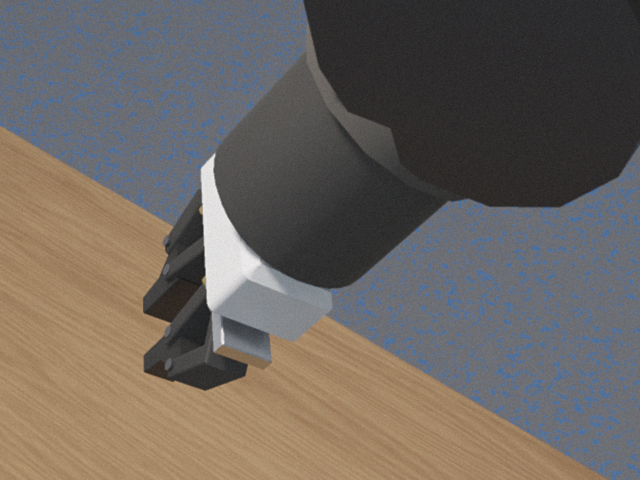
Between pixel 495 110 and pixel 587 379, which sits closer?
pixel 495 110

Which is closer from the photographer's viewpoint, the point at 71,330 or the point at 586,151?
the point at 586,151

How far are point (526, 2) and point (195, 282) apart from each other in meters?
0.21

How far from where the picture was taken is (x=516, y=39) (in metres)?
0.34

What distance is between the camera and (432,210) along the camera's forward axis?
0.42 metres

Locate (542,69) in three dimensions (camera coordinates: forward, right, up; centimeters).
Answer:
(33.7, 5.9, 4.5)

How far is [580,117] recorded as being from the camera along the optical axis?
1.115 ft

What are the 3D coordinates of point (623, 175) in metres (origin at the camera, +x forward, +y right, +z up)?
(2.223, 0.527, 0.112)

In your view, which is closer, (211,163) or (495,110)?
(495,110)

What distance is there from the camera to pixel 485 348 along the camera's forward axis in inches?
76.73

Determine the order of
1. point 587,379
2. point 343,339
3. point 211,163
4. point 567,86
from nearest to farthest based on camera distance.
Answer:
point 567,86, point 211,163, point 343,339, point 587,379

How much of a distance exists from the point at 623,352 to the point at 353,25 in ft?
5.43

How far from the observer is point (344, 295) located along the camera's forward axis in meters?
2.03

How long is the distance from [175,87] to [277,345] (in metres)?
1.58

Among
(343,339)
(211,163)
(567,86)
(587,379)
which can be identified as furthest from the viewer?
(587,379)

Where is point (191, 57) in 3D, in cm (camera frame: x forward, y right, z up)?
(248.8, -25.0, 35.5)

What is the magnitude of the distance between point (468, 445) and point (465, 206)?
1.36 meters

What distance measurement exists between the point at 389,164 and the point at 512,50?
0.07m

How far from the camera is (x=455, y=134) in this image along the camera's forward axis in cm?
36.8

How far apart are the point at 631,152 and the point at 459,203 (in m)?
1.85

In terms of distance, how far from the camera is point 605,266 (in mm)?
2068

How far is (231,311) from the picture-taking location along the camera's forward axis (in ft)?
1.44

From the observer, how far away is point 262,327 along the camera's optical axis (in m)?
0.45
